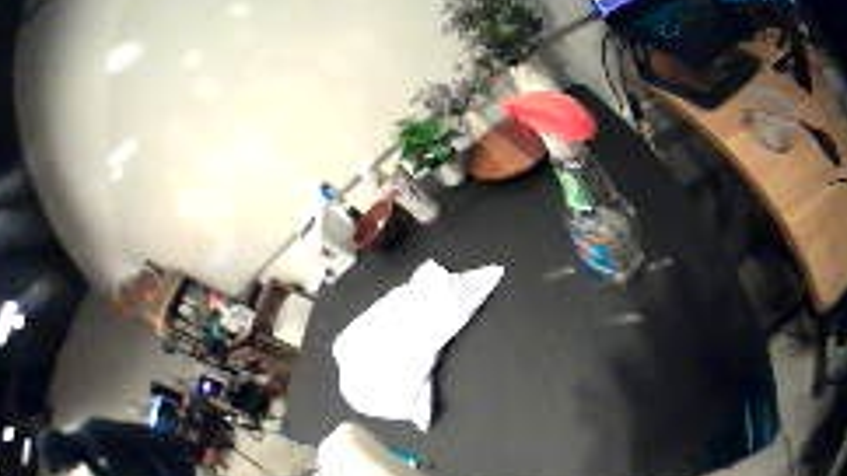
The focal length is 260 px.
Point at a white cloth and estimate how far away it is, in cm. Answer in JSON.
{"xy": [390, 348], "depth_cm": 52.2}
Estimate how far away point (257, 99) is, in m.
0.783
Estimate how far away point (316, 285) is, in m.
1.737
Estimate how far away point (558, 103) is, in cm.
17.0
